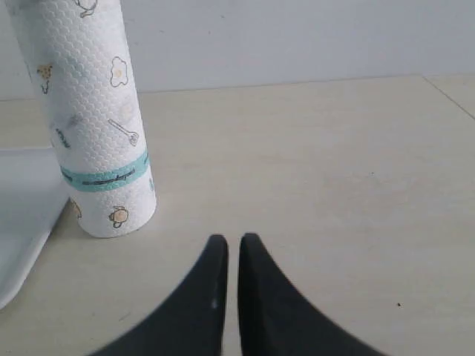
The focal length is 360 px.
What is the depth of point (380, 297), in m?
0.301
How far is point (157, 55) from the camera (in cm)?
64.0
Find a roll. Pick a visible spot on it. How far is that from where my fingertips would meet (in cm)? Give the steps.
Where the fingertips would meet: at (234, 259), depth ≈ 12.0 cm
Roll: at (93, 119), depth ≈ 30.3 cm
Forward = object depth - fingertip depth = 30.3 - 12.0 = 18.3 cm
Right of the fingertips ≈ -11.7 cm
Down from the fingertips ≈ -6.8 cm
Straight-line distance = √(forward² + right² + down²) = √(18.3² + (-11.7)² + (-6.8)²) = 22.8 cm
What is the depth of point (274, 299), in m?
0.079
